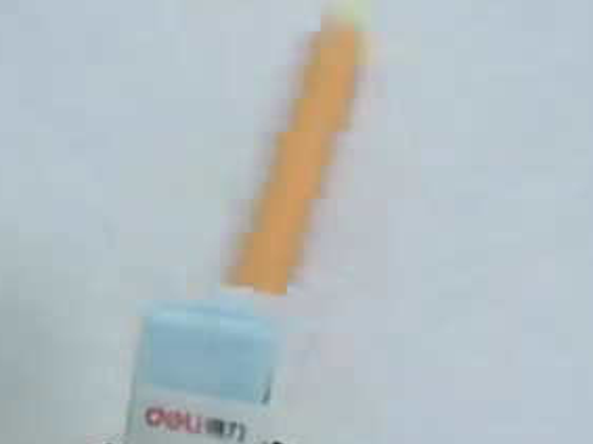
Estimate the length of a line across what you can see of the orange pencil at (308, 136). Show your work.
True size: about 6.1 cm
Endpoints: (255, 292), (353, 4)
Size in the image = sqrt((353 - 255)^2 + (292 - 4)^2) = 304 px
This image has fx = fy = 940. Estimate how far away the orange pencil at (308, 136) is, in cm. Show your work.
Distance = focal length * true size / size in the image = 940 * 6.1 / 304 = 18.9 cm
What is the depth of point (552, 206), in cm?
19.3
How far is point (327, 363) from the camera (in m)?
0.200
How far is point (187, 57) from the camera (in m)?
0.195
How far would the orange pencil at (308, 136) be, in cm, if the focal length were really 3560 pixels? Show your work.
Distance = focal length * true size / size in the image = 3560 * 6.1 / 304 = 71.4 cm
